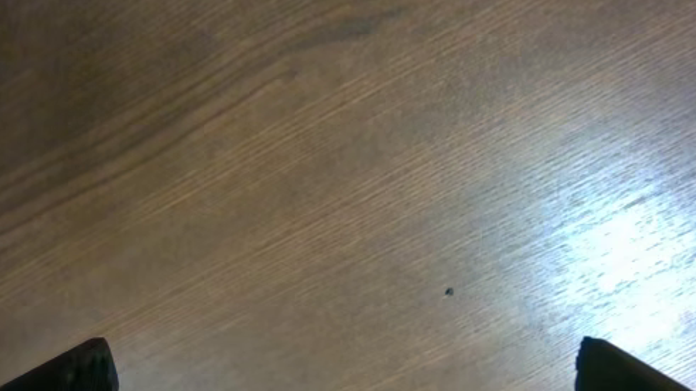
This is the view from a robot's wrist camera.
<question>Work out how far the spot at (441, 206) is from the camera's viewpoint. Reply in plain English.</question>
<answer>The distance between the lens and the spot at (441, 206) is 253 mm.</answer>
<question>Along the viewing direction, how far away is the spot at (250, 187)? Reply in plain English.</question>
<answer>The scene depth at the spot at (250, 187) is 248 mm.</answer>
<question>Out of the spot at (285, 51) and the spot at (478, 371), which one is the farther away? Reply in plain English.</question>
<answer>From the camera's viewpoint, the farther of the spot at (285, 51) and the spot at (478, 371) is the spot at (478, 371).</answer>
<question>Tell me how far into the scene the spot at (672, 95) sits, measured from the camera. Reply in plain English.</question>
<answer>The photo places the spot at (672, 95) at a depth of 244 mm.</answer>
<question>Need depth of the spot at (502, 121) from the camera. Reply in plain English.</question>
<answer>The camera is separated from the spot at (502, 121) by 244 mm.</answer>
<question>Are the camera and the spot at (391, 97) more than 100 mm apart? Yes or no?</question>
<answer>Yes.</answer>
